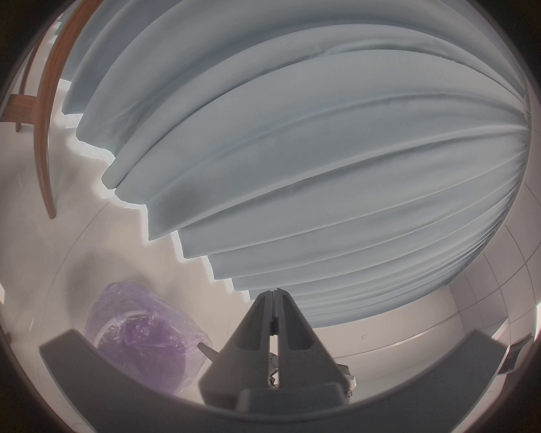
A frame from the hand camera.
**What's the camera's distance to point (359, 258) (m)?**
Around 0.607 m.

**What's the camera's distance to point (275, 199) (m)?**
Around 0.443 m.

**What's the camera's distance to point (250, 166) (m)?**
Around 0.325 m.

**What's the camera's distance to point (368, 176) (m)?**
Around 0.365 m.

**What's the camera's distance to point (289, 152) (m)?**
Around 0.299 m.

